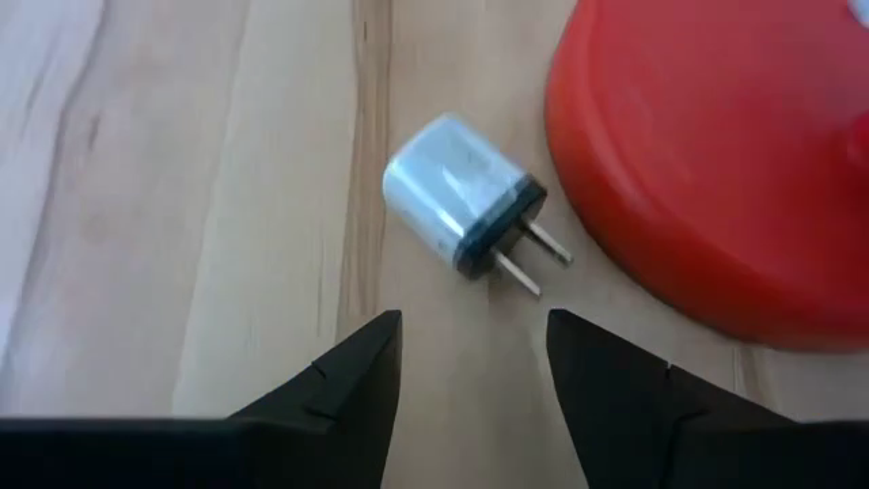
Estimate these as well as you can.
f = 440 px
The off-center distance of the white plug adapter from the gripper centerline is 0.006 m left.
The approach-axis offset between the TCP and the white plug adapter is 0.009 m.
